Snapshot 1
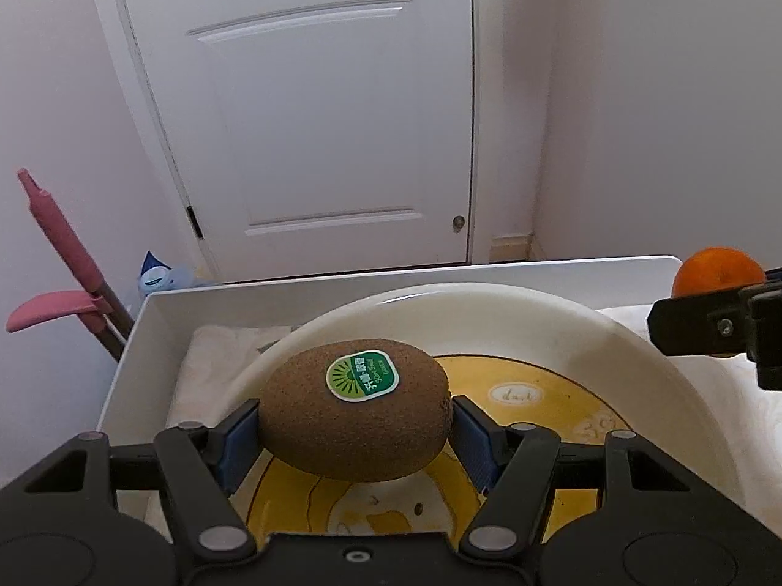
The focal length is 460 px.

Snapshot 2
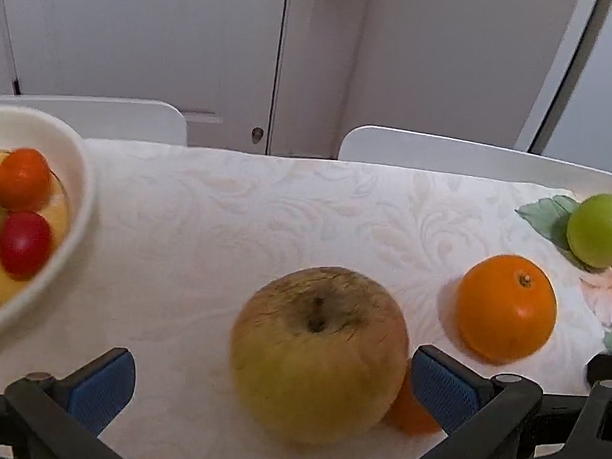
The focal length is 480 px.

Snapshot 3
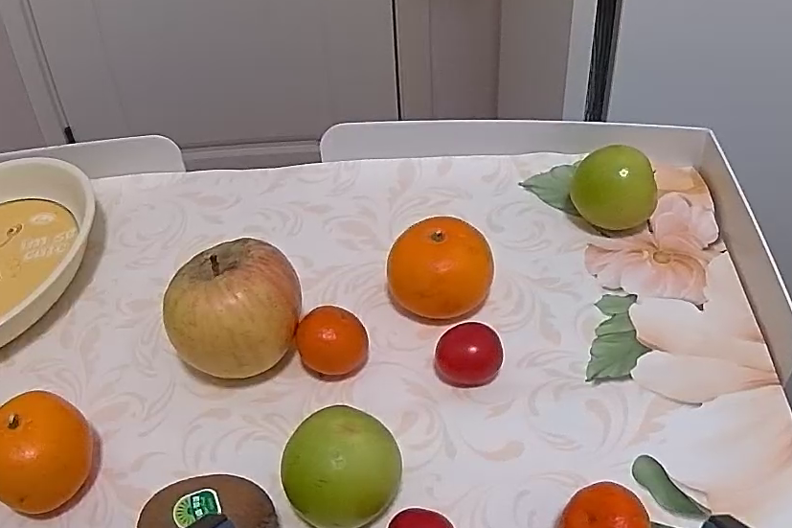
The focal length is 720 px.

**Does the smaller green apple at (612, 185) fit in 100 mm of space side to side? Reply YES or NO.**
YES

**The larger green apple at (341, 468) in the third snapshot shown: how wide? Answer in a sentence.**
The span of the larger green apple at (341, 468) in the third snapshot shown from edge to edge is 53 mm.

